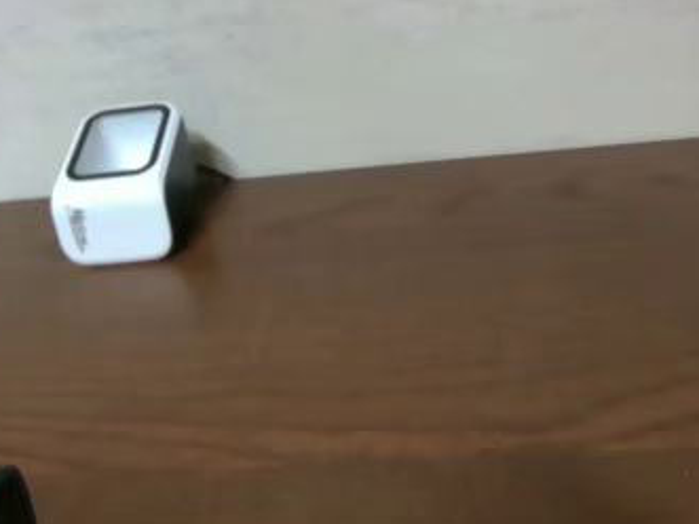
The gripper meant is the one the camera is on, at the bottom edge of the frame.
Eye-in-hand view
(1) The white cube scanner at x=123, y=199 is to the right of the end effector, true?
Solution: No.
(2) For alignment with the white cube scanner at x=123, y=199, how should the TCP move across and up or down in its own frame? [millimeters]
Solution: left: 172 and down: 83
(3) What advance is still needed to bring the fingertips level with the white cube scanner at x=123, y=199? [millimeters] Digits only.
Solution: 377
